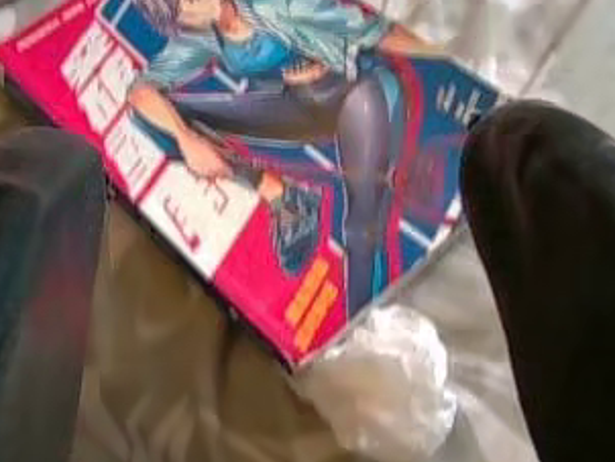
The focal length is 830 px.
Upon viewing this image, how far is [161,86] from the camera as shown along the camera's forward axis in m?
0.367

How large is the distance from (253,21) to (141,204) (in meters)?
0.110

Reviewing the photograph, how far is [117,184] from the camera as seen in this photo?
1.121 ft

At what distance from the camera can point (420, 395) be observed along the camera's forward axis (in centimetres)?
28.8

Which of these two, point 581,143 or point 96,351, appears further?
point 96,351

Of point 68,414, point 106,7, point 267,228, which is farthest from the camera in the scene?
point 106,7

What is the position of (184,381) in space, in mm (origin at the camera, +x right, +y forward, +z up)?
(-51, 329, -62)

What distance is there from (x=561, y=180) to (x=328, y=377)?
23.2 cm

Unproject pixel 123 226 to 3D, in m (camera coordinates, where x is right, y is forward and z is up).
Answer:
(-0.079, 0.345, 0.001)

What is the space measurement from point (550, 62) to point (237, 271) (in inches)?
7.41

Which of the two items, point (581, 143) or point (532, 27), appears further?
point (532, 27)

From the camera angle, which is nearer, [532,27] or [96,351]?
[96,351]

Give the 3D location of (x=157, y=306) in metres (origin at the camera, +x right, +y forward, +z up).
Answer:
(-0.062, 0.334, -0.031)

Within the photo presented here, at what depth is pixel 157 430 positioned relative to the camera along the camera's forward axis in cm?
33.8

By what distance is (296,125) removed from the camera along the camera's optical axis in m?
0.357

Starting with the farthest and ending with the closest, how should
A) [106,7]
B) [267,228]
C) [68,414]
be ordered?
[106,7] > [267,228] > [68,414]

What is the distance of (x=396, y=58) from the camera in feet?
1.229

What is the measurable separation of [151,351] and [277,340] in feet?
0.197

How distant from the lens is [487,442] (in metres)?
0.305

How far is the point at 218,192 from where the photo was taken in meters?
0.340

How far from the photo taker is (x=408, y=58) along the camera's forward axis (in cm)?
37.4

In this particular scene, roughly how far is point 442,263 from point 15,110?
20.7 centimetres

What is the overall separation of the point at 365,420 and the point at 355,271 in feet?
0.198
